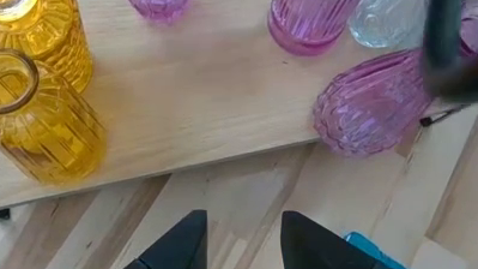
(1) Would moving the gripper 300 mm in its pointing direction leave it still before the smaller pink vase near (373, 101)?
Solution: no
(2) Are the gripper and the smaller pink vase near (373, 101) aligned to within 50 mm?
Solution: no
